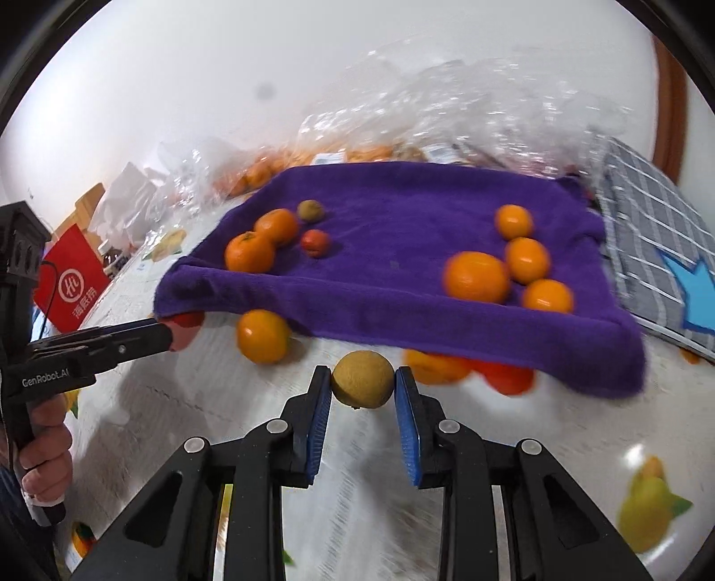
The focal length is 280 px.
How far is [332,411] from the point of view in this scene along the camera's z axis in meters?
0.140

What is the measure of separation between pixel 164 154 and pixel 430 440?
427mm

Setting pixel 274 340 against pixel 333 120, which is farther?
pixel 333 120

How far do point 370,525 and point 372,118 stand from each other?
447 mm

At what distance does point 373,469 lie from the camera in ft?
0.381

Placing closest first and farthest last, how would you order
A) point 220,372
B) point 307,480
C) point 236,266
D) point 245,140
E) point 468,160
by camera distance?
1. point 307,480
2. point 220,372
3. point 236,266
4. point 468,160
5. point 245,140

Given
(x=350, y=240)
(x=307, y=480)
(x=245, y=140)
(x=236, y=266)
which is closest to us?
(x=307, y=480)

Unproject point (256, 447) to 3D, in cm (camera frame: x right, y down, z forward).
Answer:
(-2.9, 3.9, 6.4)

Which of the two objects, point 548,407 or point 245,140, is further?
point 245,140

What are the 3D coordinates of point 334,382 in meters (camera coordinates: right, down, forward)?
(-0.012, 0.033, 0.111)

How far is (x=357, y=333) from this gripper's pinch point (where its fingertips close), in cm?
4.0

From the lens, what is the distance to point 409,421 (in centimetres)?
8.1

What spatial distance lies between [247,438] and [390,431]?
0.082 metres

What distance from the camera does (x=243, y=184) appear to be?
373 millimetres

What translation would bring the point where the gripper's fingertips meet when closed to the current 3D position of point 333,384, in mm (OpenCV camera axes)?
(-13, -3, -19)

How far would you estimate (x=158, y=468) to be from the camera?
0.378ft

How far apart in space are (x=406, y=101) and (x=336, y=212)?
0.221m

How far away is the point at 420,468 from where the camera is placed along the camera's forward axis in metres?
0.063

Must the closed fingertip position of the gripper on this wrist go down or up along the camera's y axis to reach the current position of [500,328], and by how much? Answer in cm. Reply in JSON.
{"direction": "up", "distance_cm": 2.4}

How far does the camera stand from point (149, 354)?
13.0 cm

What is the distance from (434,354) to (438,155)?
0.259 meters

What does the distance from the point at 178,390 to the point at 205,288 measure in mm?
83

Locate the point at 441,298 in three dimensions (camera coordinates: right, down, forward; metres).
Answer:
(0.040, -0.003, 0.136)

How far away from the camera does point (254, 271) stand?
0.203 metres

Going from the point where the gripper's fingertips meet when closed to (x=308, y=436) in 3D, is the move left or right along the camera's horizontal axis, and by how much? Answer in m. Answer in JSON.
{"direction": "left", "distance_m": 0.017}

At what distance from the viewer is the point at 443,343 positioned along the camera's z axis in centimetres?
14.8
